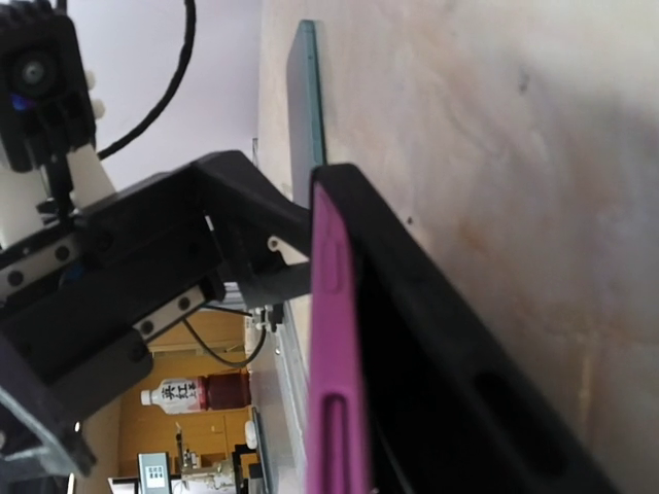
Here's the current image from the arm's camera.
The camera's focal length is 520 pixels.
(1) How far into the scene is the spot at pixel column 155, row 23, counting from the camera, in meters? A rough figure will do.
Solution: 0.63 m.
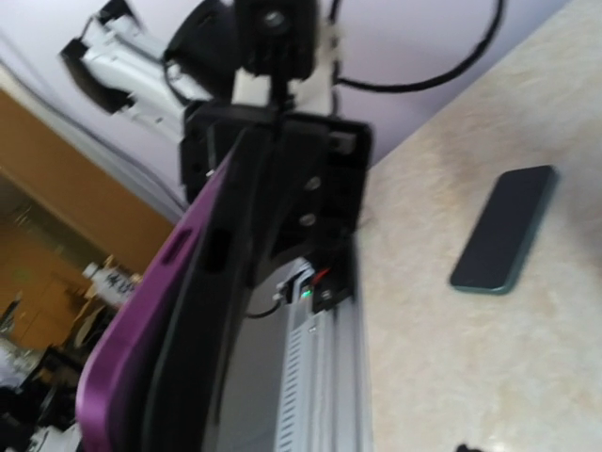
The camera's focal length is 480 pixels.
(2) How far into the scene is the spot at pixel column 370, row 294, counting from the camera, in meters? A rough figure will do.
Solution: 0.55 m.
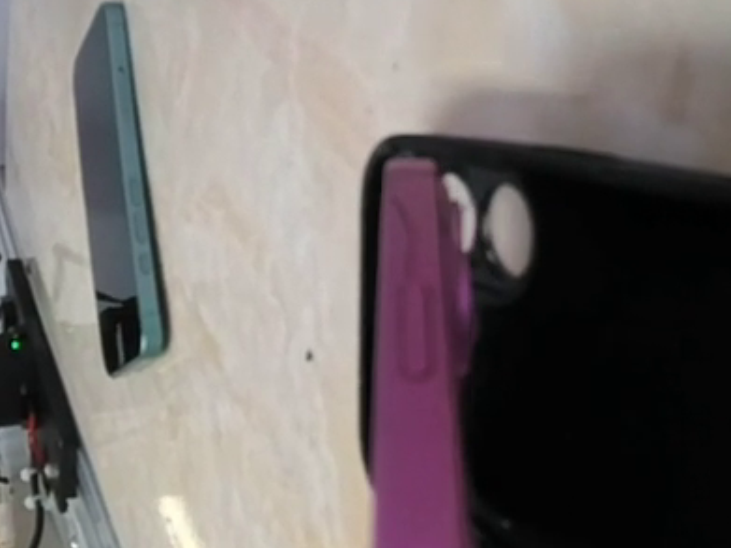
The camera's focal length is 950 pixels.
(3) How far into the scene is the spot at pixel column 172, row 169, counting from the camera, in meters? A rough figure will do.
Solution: 0.33 m.
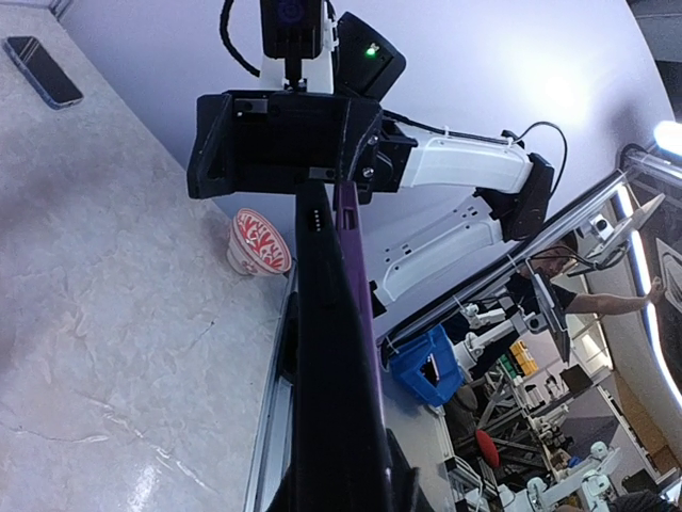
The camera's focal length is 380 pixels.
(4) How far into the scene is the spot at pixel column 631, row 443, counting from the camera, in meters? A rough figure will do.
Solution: 2.38 m.
